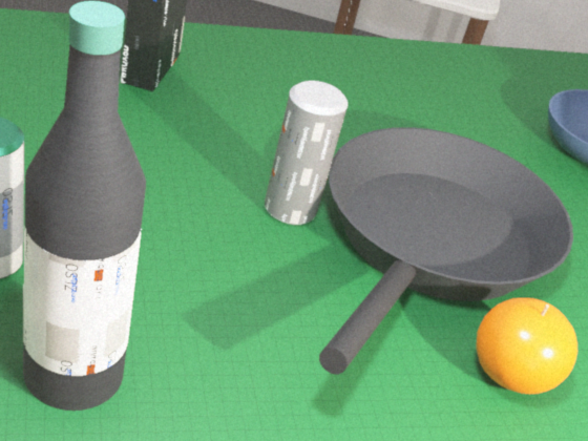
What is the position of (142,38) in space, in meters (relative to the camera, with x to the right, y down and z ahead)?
(-0.165, -0.199, 0.960)

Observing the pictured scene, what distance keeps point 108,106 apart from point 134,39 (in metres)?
0.476

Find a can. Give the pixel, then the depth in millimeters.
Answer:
(305, 151), 805 millimeters

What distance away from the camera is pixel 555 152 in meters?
1.067

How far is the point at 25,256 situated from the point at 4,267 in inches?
6.11

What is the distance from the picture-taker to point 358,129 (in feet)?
3.352

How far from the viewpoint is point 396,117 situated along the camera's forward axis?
3.478ft

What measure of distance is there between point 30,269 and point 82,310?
4.3 cm

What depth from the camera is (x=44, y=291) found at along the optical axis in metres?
0.571

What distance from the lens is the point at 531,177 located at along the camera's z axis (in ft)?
3.068

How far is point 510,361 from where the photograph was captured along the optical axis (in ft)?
2.332

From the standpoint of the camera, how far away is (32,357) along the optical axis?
2.037 ft

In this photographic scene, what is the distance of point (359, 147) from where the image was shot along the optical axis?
3.034 ft

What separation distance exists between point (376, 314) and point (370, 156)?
0.907 feet

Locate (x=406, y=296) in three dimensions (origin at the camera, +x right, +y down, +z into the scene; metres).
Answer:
(0.102, 0.069, 0.816)
